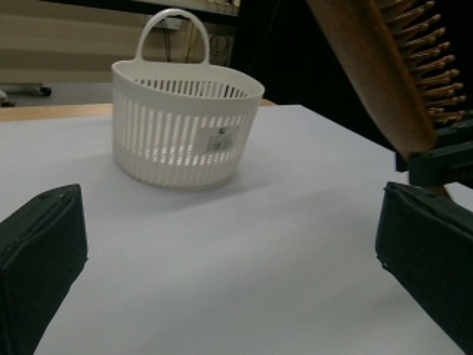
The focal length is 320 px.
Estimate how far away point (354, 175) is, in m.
0.437
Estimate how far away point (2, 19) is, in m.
1.164
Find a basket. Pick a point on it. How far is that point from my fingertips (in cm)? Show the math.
Where the fingertips would meet: pixel (224, 198), depth: about 11.4 cm
Basket: pixel (186, 105), depth: about 27.8 cm
Ahead = object depth - fingertip depth = 27.8 - 11.4 = 16.4 cm
Right of the fingertips: about -1.8 cm
Down from the fingertips: about -6.9 cm
Total distance = sqrt(ahead^2 + right^2 + down^2) = sqrt(16.4^2 + (-1.8)^2 + (-6.9)^2) = 17.9 cm
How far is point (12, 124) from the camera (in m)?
0.383
